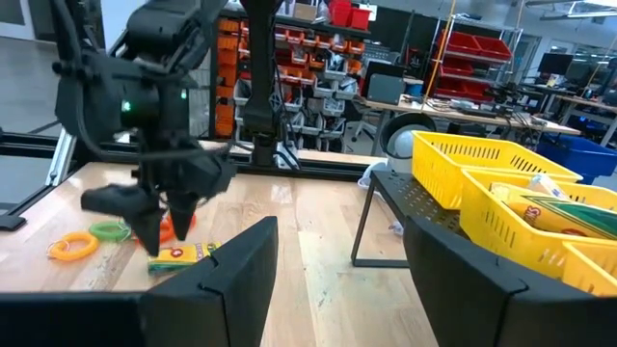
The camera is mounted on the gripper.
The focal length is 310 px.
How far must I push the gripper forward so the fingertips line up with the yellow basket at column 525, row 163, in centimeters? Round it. 27 centimeters
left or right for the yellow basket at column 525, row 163 right
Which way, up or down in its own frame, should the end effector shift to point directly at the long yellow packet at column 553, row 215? down
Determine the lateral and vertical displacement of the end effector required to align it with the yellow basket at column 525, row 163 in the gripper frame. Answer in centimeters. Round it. 26 centimeters to the right, 7 centimeters down
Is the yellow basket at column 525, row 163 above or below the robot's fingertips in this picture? above
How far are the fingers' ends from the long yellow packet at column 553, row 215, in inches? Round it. 8 inches
